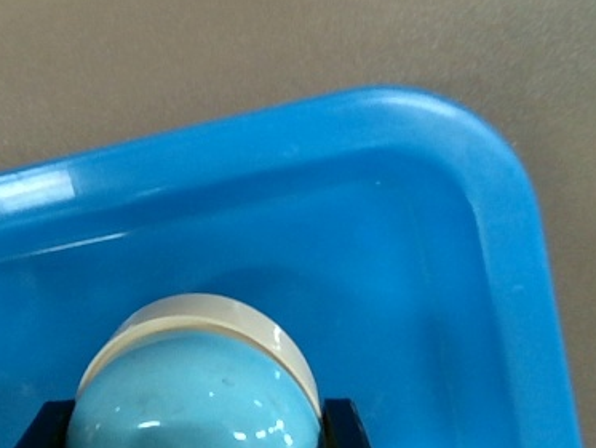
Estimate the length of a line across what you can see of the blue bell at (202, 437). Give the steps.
Physical size ≈ 5.5 cm
Edges: (67, 437), (321, 437)
Size in the image = 321 - 67 = 254 px
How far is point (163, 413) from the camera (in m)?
0.12
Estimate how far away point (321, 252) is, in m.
0.17
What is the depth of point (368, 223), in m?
0.17
